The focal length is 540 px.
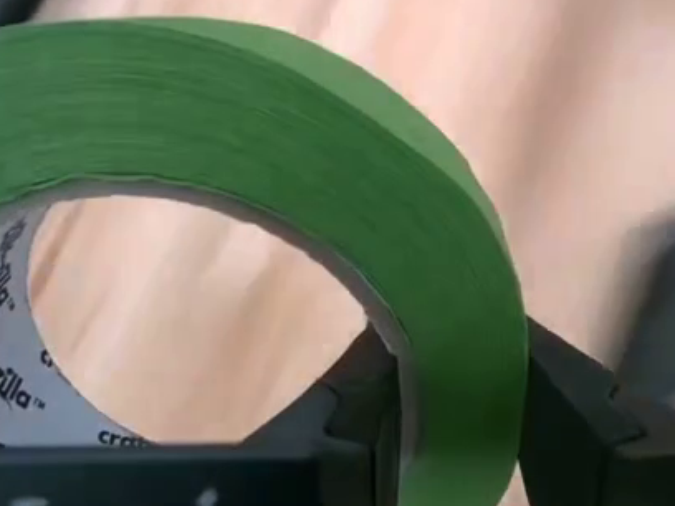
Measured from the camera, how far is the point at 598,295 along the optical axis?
27.4cm

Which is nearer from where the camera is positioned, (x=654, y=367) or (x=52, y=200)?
(x=52, y=200)

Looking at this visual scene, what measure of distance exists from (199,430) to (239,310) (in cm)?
5.7

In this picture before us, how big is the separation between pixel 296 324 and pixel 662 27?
293 mm

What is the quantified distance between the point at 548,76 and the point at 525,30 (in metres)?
0.033

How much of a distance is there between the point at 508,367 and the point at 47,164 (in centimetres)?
7.4

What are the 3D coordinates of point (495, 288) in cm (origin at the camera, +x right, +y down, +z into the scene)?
(2.4, 0.5, 7.9)

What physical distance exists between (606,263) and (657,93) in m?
0.118

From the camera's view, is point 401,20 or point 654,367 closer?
point 654,367

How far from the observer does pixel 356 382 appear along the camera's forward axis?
0.244 feet

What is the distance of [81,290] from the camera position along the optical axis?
266 millimetres

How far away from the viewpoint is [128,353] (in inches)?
10.24

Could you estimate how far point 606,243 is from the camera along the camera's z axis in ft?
0.921

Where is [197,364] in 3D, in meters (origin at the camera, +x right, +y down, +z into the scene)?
(-0.064, 0.052, 0.260)

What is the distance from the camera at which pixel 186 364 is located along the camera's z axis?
0.852ft

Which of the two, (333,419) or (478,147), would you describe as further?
(478,147)

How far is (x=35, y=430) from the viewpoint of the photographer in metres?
0.116

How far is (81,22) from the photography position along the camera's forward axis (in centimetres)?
7.1

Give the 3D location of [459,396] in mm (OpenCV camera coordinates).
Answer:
(20, 23, 85)

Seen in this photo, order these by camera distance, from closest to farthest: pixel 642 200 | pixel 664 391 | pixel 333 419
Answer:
1. pixel 333 419
2. pixel 664 391
3. pixel 642 200

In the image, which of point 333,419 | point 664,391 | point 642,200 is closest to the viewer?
point 333,419

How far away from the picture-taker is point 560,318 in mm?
270

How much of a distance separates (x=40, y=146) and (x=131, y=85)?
0.65 inches
